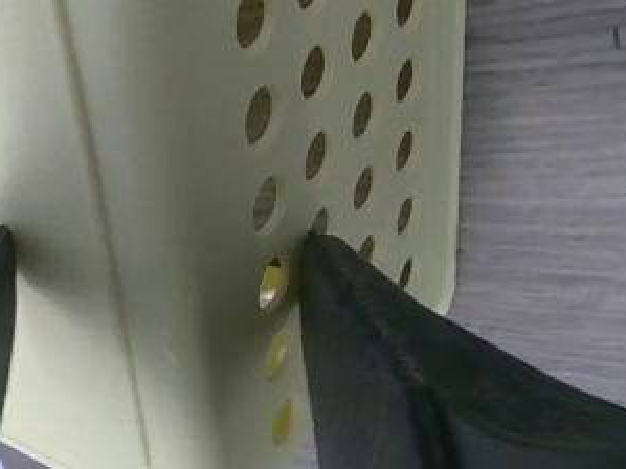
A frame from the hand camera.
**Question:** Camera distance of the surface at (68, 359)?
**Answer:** Approximately 5.6 inches.

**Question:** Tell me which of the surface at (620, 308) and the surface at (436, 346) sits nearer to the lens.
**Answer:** The surface at (436, 346).

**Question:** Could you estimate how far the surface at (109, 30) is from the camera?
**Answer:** Approximately 3.9 inches.

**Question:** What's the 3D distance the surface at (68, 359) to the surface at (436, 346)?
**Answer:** Approximately 2.7 inches.

